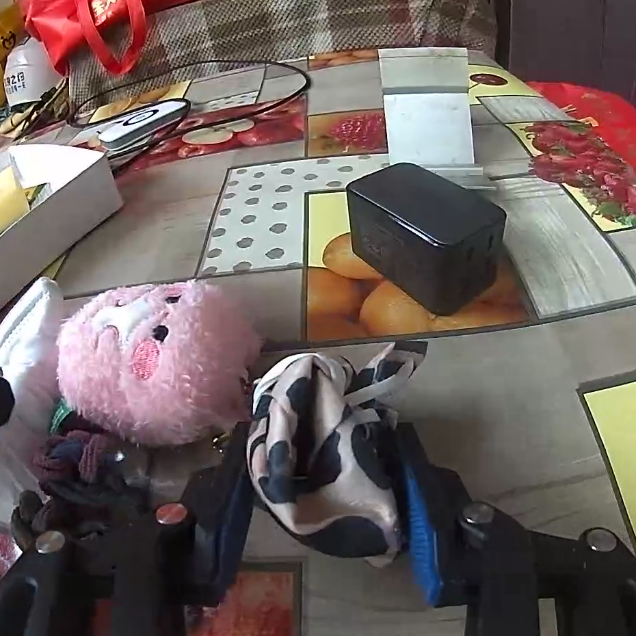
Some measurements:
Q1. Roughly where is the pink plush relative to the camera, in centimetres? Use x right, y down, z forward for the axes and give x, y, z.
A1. -5.2, 1.0, 11.9

